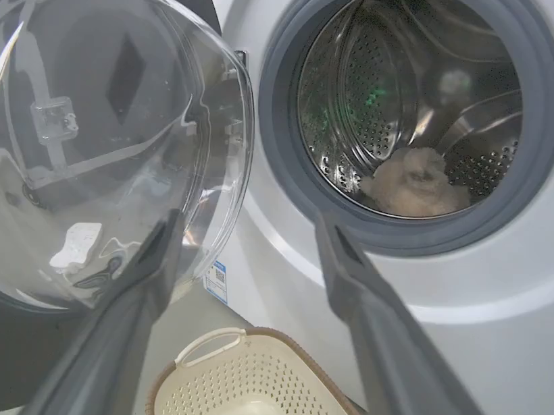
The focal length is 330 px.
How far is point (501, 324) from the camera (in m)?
0.334
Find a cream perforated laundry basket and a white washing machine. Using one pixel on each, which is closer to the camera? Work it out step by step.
Cream perforated laundry basket: at (250, 395), depth ≈ 56.8 cm
White washing machine: at (375, 59), depth ≈ 70.6 cm
Comparison: 56.8 < 70.6
Closer to the camera: cream perforated laundry basket
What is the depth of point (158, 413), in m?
0.434
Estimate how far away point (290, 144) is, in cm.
50.8
